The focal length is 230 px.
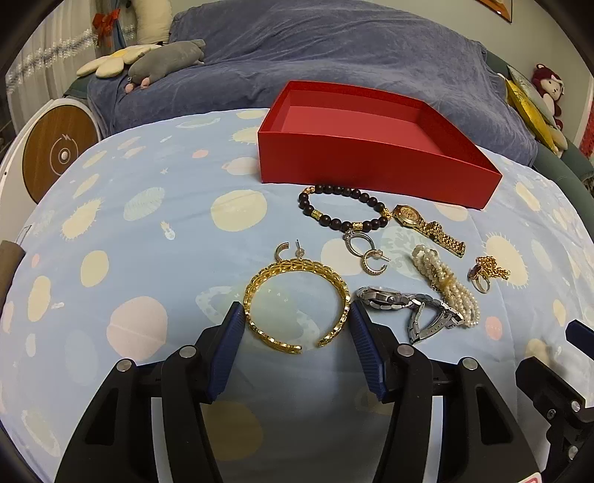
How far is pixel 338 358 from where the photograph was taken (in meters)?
0.11

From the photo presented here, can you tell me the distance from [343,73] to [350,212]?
2.543 feet

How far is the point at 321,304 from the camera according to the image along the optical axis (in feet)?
0.43

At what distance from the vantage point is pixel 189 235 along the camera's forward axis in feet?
0.52

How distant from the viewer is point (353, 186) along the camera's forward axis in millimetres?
196

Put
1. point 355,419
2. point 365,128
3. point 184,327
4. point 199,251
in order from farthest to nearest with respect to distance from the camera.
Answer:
point 365,128, point 199,251, point 184,327, point 355,419

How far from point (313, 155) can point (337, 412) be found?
178mm

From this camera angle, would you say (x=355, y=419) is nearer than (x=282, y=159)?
Yes

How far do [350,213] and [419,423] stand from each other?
156 millimetres

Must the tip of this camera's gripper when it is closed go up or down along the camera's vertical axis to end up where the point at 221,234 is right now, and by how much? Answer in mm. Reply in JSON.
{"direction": "up", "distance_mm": 46}

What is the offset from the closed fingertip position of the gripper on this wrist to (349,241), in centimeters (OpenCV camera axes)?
(3.5, -4.1, 2.6)

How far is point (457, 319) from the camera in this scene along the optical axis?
0.12 m

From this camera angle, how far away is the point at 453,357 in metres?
0.11

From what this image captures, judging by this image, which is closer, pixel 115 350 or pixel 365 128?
pixel 115 350

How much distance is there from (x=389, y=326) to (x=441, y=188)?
0.15 metres

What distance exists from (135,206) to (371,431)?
0.25 m

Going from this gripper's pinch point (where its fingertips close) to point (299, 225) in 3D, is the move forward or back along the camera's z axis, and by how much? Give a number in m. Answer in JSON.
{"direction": "forward", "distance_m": 0.037}

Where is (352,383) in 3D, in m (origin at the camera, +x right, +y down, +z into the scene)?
(0.027, 0.068, 0.101)

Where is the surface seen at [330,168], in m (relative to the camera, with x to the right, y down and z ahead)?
(0.027, -0.068, 0.185)

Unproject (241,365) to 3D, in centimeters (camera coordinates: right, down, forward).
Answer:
(-3.0, 6.0, 10.6)

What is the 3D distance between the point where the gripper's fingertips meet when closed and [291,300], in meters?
0.007

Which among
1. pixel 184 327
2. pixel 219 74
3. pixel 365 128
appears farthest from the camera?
pixel 219 74

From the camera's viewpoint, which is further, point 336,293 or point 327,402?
point 336,293

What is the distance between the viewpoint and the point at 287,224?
0.17 metres

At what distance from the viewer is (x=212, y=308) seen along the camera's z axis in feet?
0.41

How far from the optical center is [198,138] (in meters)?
0.26

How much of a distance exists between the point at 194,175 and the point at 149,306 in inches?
5.54
